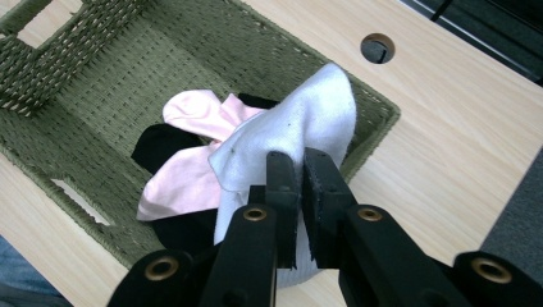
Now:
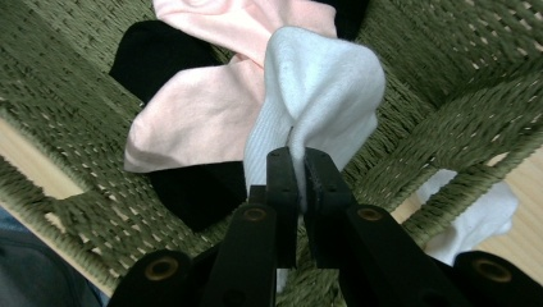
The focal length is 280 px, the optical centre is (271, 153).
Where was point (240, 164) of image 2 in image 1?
[216, 210]
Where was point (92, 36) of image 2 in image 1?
[121, 135]
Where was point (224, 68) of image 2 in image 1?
[206, 147]
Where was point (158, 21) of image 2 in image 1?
[165, 124]
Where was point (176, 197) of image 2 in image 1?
[172, 238]
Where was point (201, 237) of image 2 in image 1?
hidden
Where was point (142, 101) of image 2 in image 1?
[151, 173]
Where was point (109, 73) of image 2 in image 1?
[130, 156]
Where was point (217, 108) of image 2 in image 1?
[201, 172]
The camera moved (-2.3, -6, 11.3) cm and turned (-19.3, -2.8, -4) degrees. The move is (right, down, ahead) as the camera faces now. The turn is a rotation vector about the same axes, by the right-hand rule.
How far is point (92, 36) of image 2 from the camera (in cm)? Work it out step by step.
Same point in image 1: (121, 135)
Lens distortion: small
Without the rotation = (121, 135) rotated by (19.3, 2.8, 4) degrees = (131, 25)
Shift in x = 131 - 92 = 39 px
Pixels from centre = 131 - 271 = -140 px
Depth = (focal length * move right - pixels from centre * move ahead) / shift = (280 * (-2.3) - (-140) * 11.3) / 39 = (-644 - (-1582)) / 39 = 938 / 39 = 24.1 cm
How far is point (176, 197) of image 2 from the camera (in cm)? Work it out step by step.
Same point in image 1: (172, 238)
Lens distortion: small
Without the rotation = (172, 238) rotated by (19.3, 2.8, 4) degrees = (189, 135)
Shift in y = 135 - 197 = -62 px
Pixels from centre = 135 - 153 = -18 px
Depth = (focal length * move down - pixels from centre * move ahead) / shift = (280 * (-6) - (-18) * 11.3) / (-62) = (-1680 - (-203.4)) / (-62) = -1476.6 / (-62) = 23.8 cm
